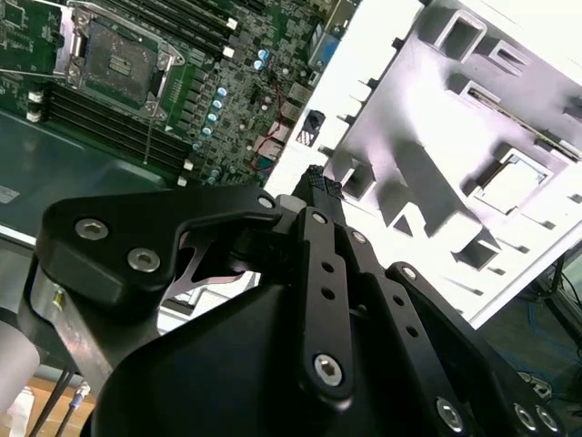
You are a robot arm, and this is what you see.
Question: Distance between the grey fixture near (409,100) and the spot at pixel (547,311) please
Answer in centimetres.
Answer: 171.7 centimetres

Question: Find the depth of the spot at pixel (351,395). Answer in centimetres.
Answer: 6.1 centimetres

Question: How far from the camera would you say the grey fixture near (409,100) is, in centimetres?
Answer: 34.3 centimetres

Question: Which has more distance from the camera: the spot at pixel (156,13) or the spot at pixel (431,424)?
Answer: The spot at pixel (156,13)

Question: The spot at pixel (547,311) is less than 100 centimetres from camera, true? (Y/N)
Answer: N

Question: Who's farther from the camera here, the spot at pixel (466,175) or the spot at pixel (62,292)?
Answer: The spot at pixel (466,175)

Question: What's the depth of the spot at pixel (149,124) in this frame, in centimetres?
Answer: 34.5 centimetres

